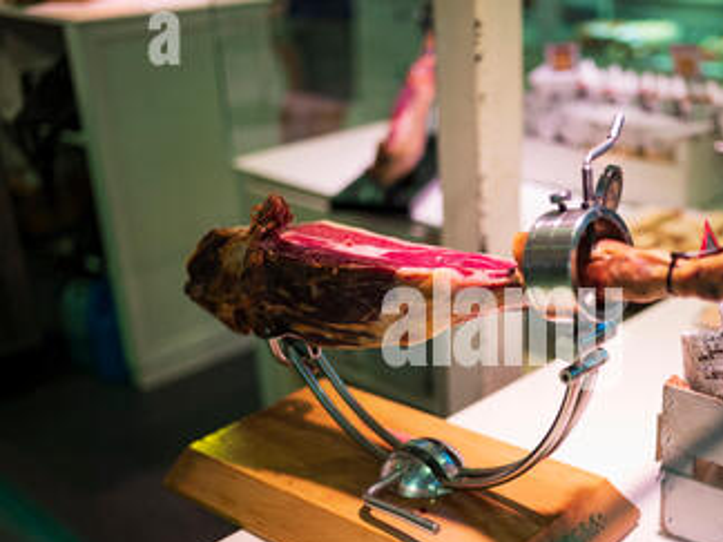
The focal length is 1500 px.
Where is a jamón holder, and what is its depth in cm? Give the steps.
Position in the image: (545, 297)
Edge pixels: (367, 502), (621, 114)
Size in the image = √((621 − 367)² + (502 − 114)²) = 464 px
True size ≈ 38.5 cm
Depth = focal length × true size / size in the image = 1500 × 38.5 / 464 = 124.5 cm
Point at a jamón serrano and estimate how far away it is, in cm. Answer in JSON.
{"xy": [373, 264], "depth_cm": 134.8}
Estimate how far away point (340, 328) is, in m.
1.37
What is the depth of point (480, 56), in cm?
172.6
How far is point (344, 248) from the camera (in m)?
1.38
